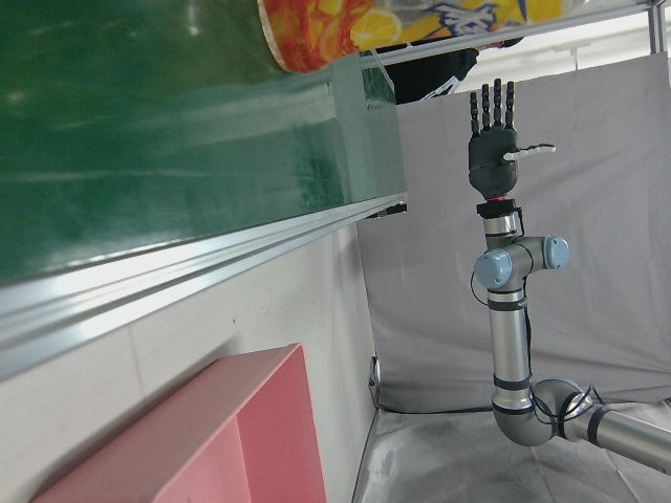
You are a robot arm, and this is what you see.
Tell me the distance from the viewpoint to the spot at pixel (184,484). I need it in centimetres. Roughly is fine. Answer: 49 cm
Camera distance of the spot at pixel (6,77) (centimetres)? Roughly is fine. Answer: 11 cm
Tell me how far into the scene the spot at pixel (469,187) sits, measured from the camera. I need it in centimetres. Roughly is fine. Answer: 148 cm
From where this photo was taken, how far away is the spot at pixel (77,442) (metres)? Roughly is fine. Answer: 0.37 m
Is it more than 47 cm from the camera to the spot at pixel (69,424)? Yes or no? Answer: no
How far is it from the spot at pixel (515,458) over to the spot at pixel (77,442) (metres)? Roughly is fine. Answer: 1.19 m
